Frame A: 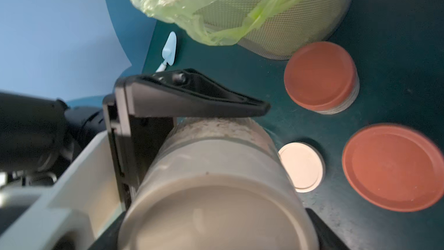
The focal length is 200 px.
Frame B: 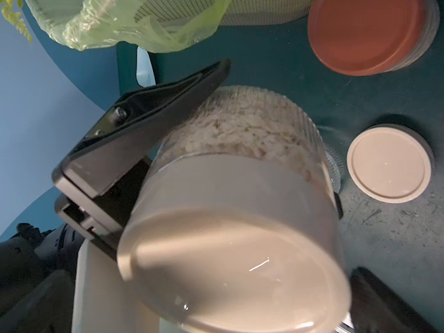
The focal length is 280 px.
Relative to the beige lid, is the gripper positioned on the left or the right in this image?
left
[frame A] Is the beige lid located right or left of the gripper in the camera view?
right
